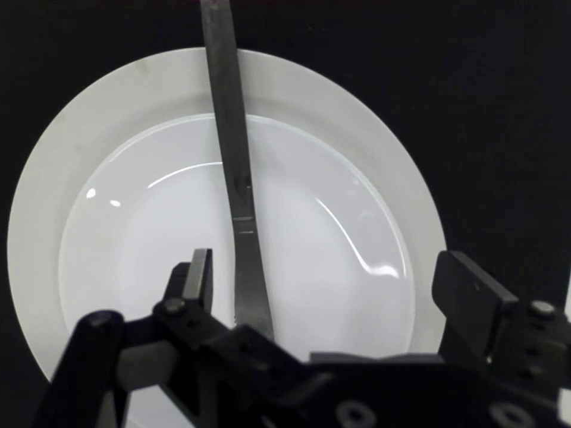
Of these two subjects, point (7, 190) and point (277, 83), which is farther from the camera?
point (7, 190)

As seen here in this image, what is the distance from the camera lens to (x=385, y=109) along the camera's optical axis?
0.758 feet

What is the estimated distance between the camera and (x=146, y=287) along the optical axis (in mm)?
252

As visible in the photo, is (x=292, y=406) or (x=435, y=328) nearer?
(x=292, y=406)

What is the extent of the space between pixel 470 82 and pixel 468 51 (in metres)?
0.015

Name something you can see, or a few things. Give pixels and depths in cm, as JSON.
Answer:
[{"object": "plate", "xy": [37, 208], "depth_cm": 24.2}]

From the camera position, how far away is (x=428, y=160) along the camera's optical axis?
0.234 m

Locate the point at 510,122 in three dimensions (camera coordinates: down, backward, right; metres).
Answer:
(-0.045, -0.226, 0.110)

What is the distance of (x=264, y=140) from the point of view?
0.729 ft

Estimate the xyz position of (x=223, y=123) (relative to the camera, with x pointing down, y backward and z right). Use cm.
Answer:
(-4.4, -21.1, -3.0)

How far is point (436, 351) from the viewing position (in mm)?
228

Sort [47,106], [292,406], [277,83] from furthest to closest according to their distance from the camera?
[47,106] → [277,83] → [292,406]

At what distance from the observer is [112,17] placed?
0.782 ft

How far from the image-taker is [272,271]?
0.239 metres

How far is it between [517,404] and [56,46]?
27.4 centimetres

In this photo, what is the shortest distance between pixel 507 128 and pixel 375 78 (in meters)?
0.070

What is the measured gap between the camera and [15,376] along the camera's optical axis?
296 mm

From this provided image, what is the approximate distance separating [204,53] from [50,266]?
0.152 metres
